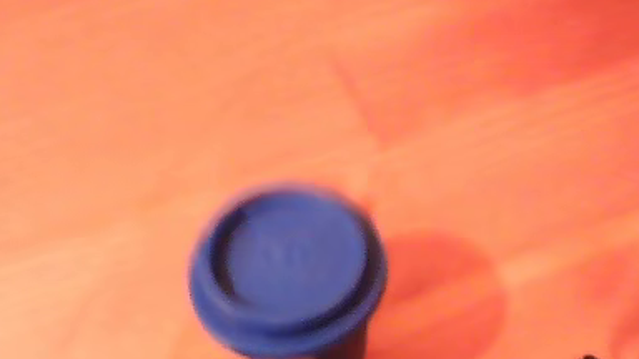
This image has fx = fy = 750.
To grasp the blue capsule, the gripper must open about 1.4in.
The range from the camera to the table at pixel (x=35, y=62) is 9.0in.
From the look of it, the blue capsule is 5.2in from the camera.
